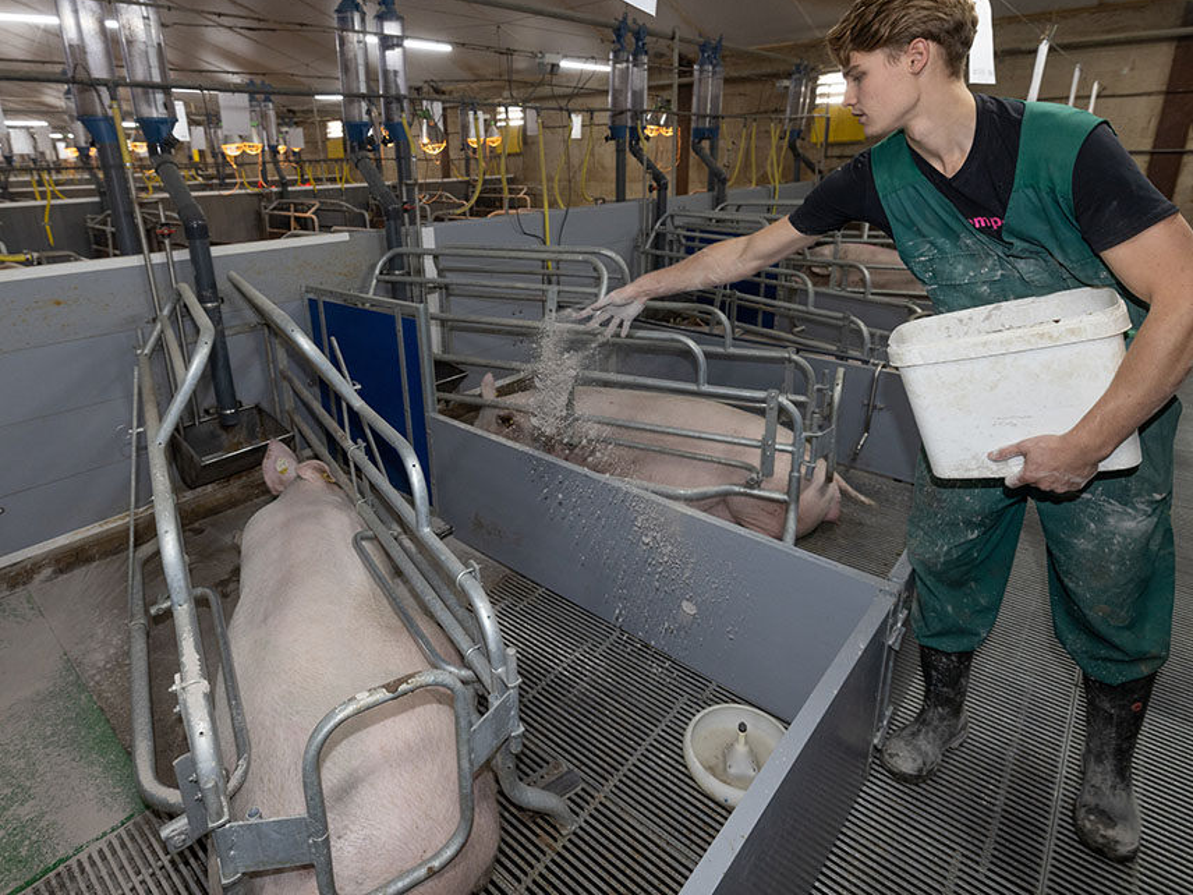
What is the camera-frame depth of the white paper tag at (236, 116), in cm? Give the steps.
Edges: (229, 92), (235, 141)
Actual size across the line of sight ≈ 36.5 cm
Size in the image = √((235 - 229)² + (141 - 92)²) = 49 px
Focal length ≈ 680 px
Distance from the camera = focal length × actual size / size in the image = 680 × 36.5 / 49 = 506.5 cm
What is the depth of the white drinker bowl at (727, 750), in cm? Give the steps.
Edges: (762, 710), (706, 795)
Actual size across the line of sight ≈ 29.3 cm
Size in the image = √((762 - 706)² + (795 - 710)²) = 102 px
Distance from the camera = focal length × actual size / size in the image = 680 × 29.3 / 102 = 195.3 cm
